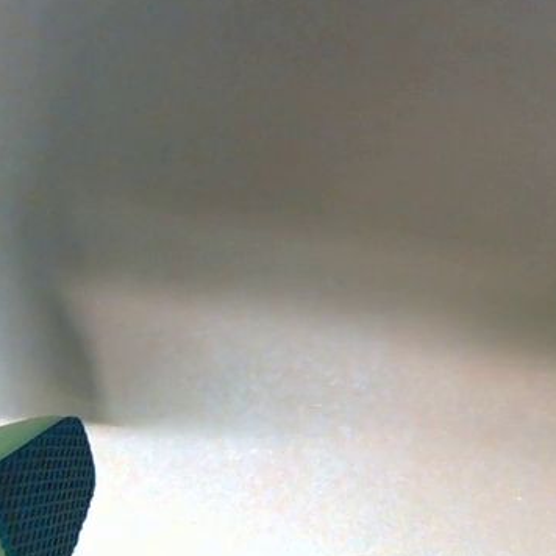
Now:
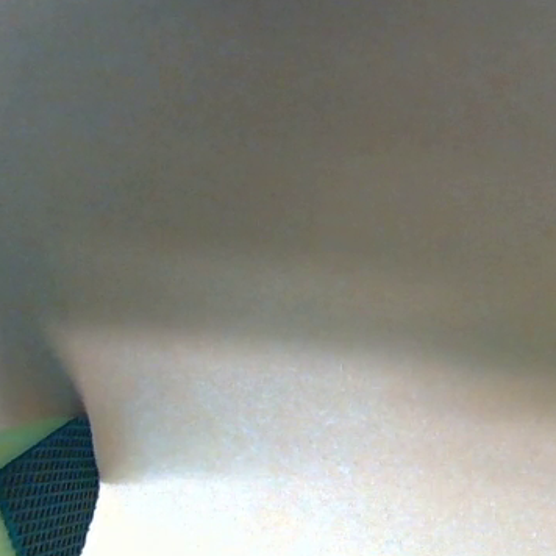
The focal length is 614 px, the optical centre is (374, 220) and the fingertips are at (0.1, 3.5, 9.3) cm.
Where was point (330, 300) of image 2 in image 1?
[343, 263]
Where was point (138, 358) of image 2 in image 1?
[159, 316]
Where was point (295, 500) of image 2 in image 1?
[297, 457]
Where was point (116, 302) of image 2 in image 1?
[142, 264]
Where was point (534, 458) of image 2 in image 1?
[522, 422]
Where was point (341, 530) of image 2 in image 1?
[339, 488]
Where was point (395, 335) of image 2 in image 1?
[399, 300]
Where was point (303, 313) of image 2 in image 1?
[316, 276]
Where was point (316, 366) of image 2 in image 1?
[325, 326]
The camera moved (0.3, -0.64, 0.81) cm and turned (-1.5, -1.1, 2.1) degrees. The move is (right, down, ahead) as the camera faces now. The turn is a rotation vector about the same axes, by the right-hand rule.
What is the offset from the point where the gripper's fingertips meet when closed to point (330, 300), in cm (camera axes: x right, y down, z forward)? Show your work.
Same point in image 1: (343, 263)
Lens distortion: small
With the camera's turn undone = (343, 263) rotated by (1.5, 1.1, -2.1) degrees = (356, 248)
Shift in y = 248 − 300 = -52 px
Pixels from centre = 248 − 220 = 28 px
Depth = (focal length × move down − pixels from centre × move ahead) / shift = (614 × (-0.64) − 28 × 0.81) / (-52) = (-392.96 − 22.68) / (-52) = -415.64 / (-52) = 8.0 cm
Right of the camera = (x − centre x) × depth / focal length = (330 − 374) × 8.0 / 614 = -0.6 cm
Down from the camera = (y − centre y) × depth / focal length = (300 − 220) × 8.0 / 614 = 1.0 cm
From the fingertips = (right, down, depth) − fingertips = (-0.6, 1.0, 8.0) − (0.1, 3.5, 9.3) = (-0.7, -2.5, -1.3) cm
Between the fingers? no
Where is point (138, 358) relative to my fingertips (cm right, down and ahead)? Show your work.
Same point in image 1: (159, 316)
Lens distortion: small
With the camera's turn undone = (159, 316) rotated by (1.5, 1.1, -2.1) degrees = (176, 307)
Shift in y = 307 − 358 = -51 px
Pixels from centre = 307 − 220 = 87 px
Depth = (focal length × move down − pixels from centre × move ahead) / shift = (614 × (-0.64) − 87 × 0.81) / (-51) = (-392.96 − 70.47) / (-51) = -463.43 / (-51) = 9.1 cm
Right of the camera = (x − centre x) × depth / focal length = (138 − 374) × 9.1 / 614 = -3.5 cm
Down from the camera = (y − centre y) × depth / focal length = (358 − 220) × 9.1 / 614 = 2.0 cm
From the fingertips = (right, down, depth) − fingertips = (-3.5, 2.0, 9.1) − (0.1, 3.5, 9.3) = (-3.6, -1.5, -0.2) cm
Between the fingers? maybe
